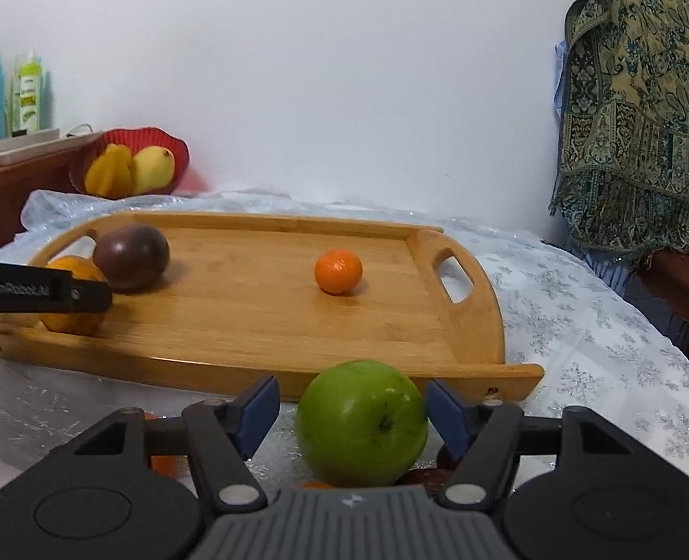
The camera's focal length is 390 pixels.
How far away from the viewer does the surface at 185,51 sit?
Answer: 62.9 cm
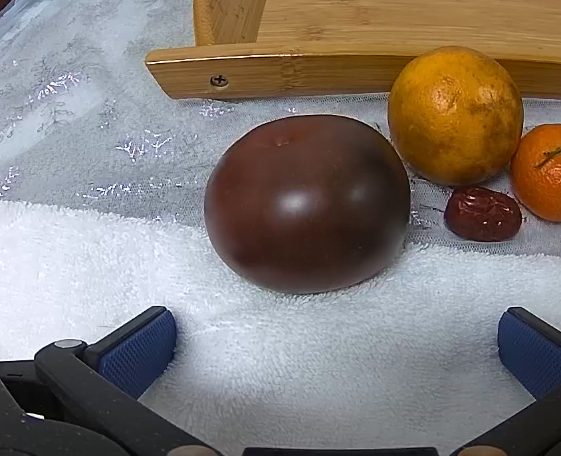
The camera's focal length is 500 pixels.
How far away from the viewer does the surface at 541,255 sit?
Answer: 15.9 cm
